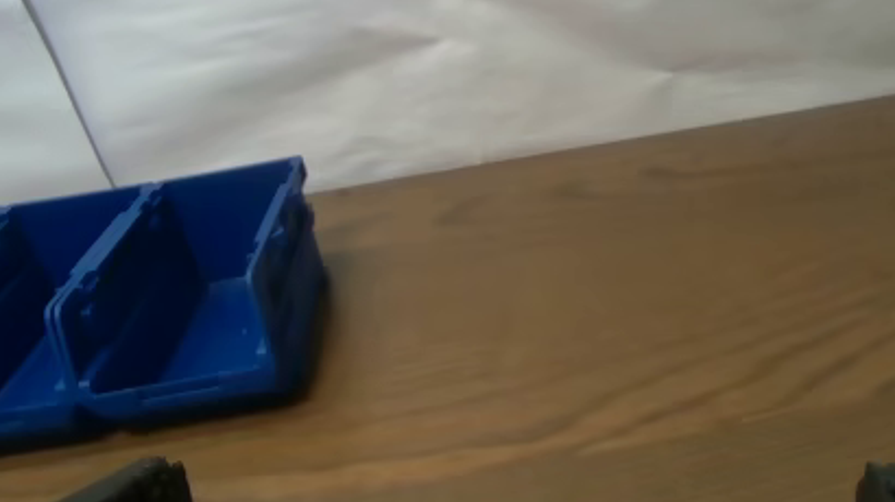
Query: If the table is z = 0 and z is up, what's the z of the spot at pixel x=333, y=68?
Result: 4.2 inches
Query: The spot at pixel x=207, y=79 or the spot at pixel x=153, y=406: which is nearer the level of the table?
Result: The spot at pixel x=153, y=406
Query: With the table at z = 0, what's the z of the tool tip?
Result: 6.7 inches
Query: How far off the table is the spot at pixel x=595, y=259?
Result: 0.0 inches
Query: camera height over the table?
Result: 9.7 inches
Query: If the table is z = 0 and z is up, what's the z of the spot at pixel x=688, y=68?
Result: 2.4 inches
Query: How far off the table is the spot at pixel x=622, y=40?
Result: 3.6 inches
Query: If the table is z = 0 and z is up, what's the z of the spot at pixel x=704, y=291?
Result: 0.0 inches
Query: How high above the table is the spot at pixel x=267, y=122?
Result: 2.8 inches
